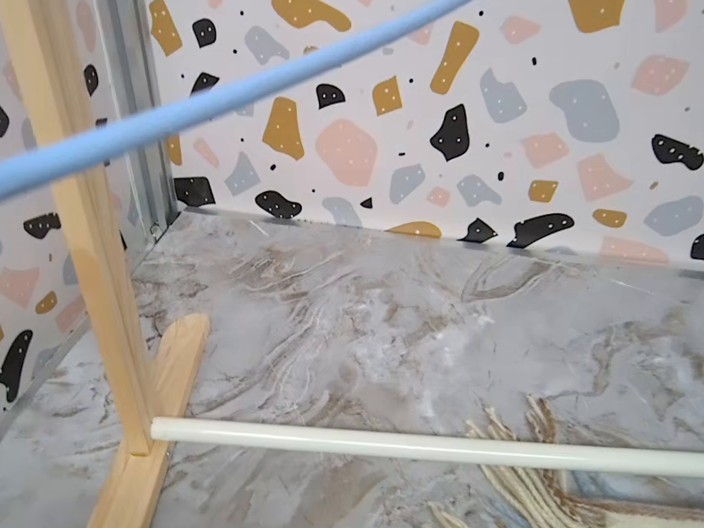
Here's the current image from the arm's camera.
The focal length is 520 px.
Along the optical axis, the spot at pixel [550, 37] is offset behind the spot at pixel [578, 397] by 7.3 centimeters.
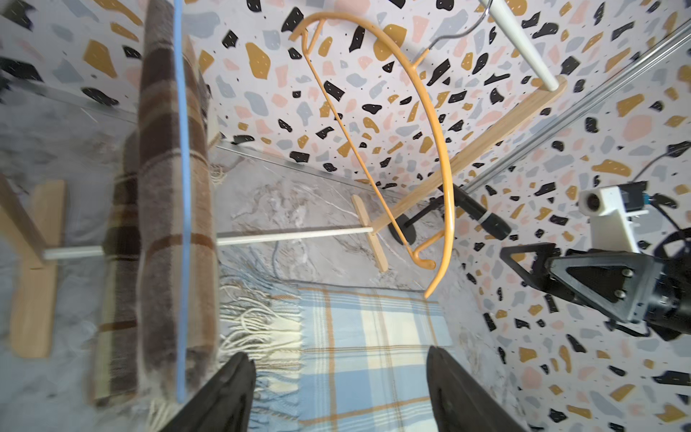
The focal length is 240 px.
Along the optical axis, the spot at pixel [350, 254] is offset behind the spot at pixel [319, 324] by 14.6 centimeters.
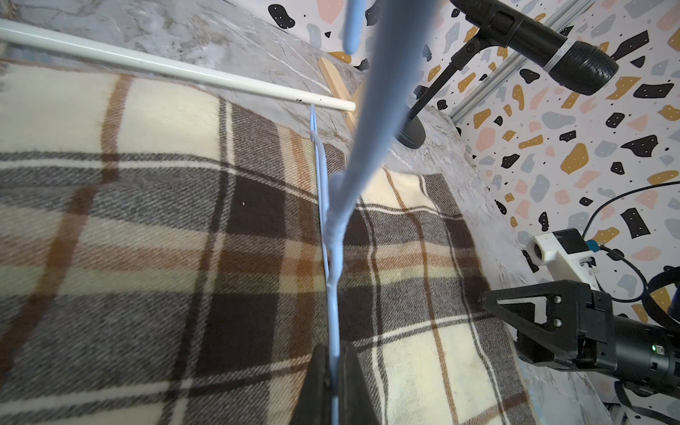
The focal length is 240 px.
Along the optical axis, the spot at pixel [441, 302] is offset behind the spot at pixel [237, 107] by 5.0 centimeters.
